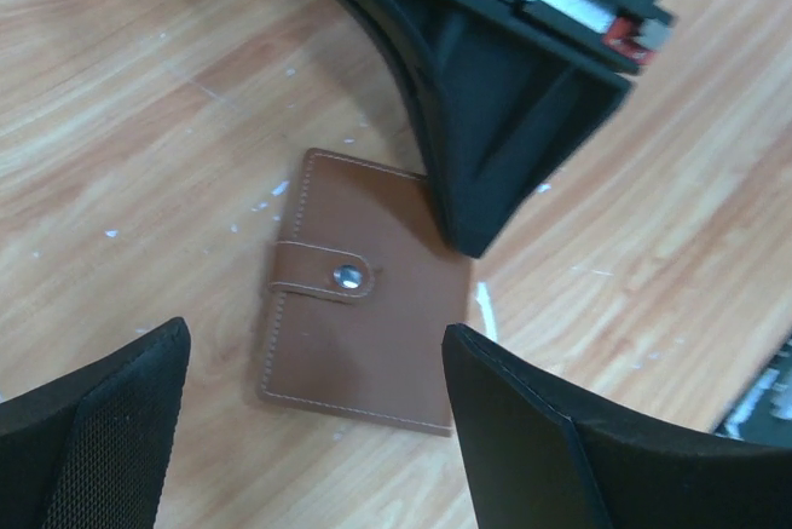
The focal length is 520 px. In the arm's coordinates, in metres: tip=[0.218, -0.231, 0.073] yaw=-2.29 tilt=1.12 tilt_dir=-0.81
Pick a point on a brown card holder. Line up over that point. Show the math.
Brown card holder: pixel (353, 332)
Spot straight below the gripper: (290, 349)
Gap right in the picture: about 0.025 m
Gap up in the picture: about 0.007 m
Picture right, in the arm's axes = (cos(yaw), sin(yaw)) = (cos(-2.29), sin(-2.29)) = (-0.659, -0.752)
Picture up, in the arm's axes = (-sin(yaw), cos(yaw)) = (0.752, -0.659)
Move = gap right * picture right + gap up * picture up = 0.025 * (-0.659, -0.752) + 0.007 * (0.752, -0.659) = (-0.011, -0.023) m
Target = tip + move = (0.218, -0.231) + (-0.011, -0.023) = (0.207, -0.254) m
Length of the move = sqrt((-0.011)^2 + (-0.023)^2) = 0.025 m
Lined up before the move (within 0.02 m)? 0.025 >= 0.02, so no
